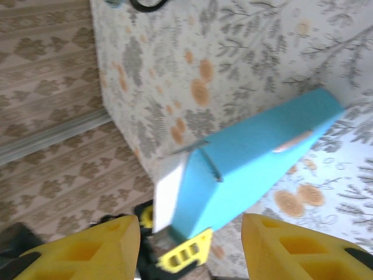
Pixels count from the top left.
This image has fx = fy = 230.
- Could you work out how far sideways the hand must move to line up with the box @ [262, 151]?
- right 4.6 cm
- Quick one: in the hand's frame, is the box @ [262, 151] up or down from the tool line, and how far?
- up 0.4 cm
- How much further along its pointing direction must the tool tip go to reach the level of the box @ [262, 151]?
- about 5.7 cm
